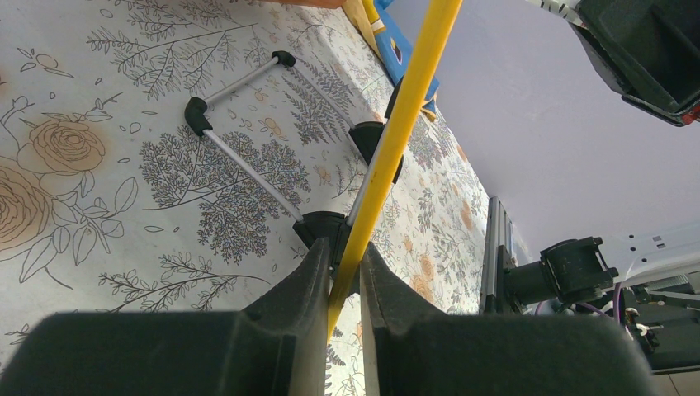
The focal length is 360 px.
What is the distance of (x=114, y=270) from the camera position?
15.7 cm

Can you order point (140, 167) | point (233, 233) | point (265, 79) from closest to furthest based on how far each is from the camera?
point (140, 167) → point (233, 233) → point (265, 79)

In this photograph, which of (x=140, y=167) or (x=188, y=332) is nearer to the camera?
(x=188, y=332)

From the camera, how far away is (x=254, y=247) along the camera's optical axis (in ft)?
0.738

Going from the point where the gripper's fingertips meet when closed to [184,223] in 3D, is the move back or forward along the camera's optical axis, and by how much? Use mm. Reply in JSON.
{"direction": "forward", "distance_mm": 45}

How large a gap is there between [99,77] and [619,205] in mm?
923

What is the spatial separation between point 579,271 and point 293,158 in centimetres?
45.7

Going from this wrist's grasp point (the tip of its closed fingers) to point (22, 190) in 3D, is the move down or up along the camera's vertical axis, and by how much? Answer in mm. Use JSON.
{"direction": "up", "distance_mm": 23}

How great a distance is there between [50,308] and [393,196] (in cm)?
32.4

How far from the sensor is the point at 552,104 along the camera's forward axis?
2.411 ft

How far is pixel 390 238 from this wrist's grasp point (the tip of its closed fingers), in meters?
0.218

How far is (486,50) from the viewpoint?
73.8 centimetres

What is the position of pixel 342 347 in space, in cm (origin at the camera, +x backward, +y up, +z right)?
(-24.3, -10.0, -0.7)

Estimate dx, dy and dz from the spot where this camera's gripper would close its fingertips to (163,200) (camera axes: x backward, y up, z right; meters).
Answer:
(-0.041, 0.020, -0.099)

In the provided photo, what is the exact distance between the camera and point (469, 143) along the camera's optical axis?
2.681ft

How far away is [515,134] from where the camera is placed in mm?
780

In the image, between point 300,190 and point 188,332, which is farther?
point 300,190

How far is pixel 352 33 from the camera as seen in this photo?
1.769ft

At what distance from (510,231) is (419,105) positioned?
79.6cm

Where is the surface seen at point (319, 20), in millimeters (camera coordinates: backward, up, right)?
(-459, 236, -42)

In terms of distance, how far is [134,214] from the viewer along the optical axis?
0.174 meters

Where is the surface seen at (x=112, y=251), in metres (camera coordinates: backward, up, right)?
(-0.160, -0.023, -0.109)

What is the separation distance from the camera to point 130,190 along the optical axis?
0.584ft

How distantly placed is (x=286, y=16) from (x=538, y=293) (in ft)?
1.707

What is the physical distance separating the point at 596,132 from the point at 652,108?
631 mm

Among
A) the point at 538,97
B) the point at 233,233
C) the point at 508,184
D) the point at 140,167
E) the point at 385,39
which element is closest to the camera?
the point at 140,167
